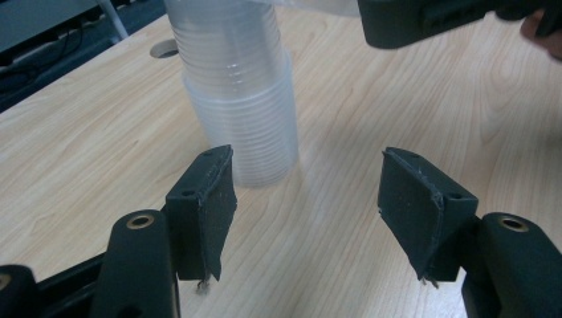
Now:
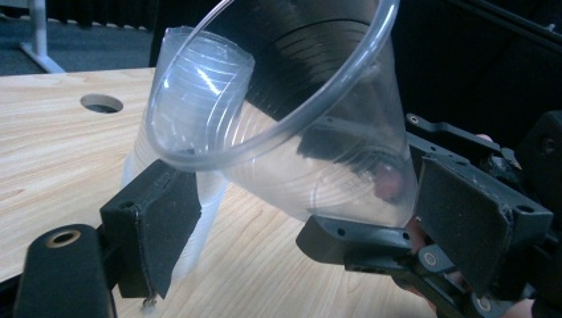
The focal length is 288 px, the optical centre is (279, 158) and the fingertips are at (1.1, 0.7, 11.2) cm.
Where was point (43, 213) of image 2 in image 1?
[157, 154]
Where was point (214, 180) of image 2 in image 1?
[273, 51]
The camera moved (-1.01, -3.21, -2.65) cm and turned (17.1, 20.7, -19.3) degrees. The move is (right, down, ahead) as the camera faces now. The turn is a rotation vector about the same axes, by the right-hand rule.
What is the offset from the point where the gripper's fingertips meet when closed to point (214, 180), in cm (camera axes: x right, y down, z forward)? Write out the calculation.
Same point in image 1: (273, 51)
Lens distortion: small
With the camera's turn undone = (273, 51) rotated by (-17.1, -20.7, 19.3) degrees = (191, 124)
Parallax in y = 124 − 180 = -56 px
Pixels from centre = 124 − 158 = -34 px
Depth = (focal length × move down − pixels from centre × move ahead) ÷ parallax = (288 × (-3.21) − (-34) × (-2.65)) ÷ (-56) = (-924.48 − 90.1) ÷ (-56) = -1014.58 ÷ (-56) = 18.1 cm
Right of the camera = (x − centre x) × depth ÷ focal length = (214 − 279) × 18.1 ÷ 288 = -4.1 cm
Down from the camera = (y − centre y) × depth ÷ focal length = (180 − 158) × 18.1 ÷ 288 = 1.4 cm
Offset = (right, down, depth) − fingertips = (-4.1, 1.4, 18.1) − (1.1, 0.7, 11.2) = (-5.2, 0.7, 6.9) cm
Between the fingers? no
